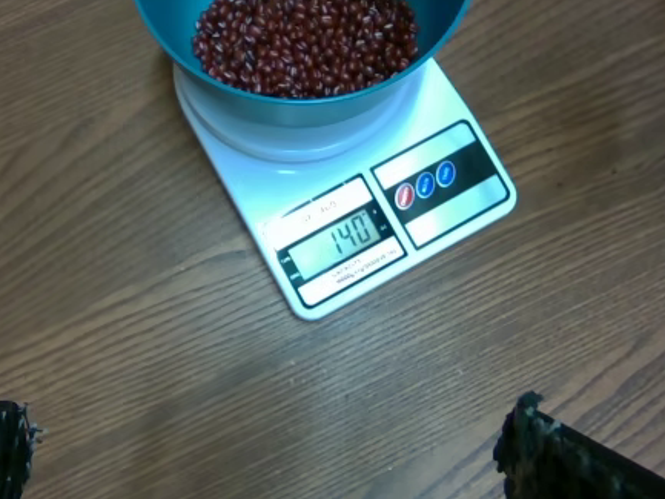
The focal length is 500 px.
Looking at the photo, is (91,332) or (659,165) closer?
(91,332)

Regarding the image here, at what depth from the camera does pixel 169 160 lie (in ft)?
1.032

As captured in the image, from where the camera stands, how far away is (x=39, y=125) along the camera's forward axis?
31.2 cm

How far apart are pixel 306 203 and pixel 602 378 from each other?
201 millimetres

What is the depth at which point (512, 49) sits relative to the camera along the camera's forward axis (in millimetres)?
353

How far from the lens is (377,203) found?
300mm

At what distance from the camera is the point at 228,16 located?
0.283 metres

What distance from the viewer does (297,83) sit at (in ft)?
0.878

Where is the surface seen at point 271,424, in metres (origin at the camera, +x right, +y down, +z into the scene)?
(-0.036, 0.101, 0.284)

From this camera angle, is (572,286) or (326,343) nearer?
(326,343)

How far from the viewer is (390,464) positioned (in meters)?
0.286

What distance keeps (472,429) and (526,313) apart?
7.5cm

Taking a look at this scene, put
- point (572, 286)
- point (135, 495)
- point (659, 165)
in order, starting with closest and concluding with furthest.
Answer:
point (135, 495) < point (572, 286) < point (659, 165)

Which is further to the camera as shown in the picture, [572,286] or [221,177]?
[572,286]

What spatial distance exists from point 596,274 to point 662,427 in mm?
93

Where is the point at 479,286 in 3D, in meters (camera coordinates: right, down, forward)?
(0.088, 0.022, 0.314)

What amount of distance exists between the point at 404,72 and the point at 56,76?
9.58 inches

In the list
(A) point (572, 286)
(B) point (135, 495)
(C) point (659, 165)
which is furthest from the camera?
(C) point (659, 165)

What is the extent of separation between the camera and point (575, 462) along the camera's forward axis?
8.1 centimetres

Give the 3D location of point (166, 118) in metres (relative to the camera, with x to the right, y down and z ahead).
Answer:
(-0.110, -0.087, 0.321)

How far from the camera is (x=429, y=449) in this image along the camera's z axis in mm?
290

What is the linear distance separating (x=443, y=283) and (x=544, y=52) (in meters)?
0.176

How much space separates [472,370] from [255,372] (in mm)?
127
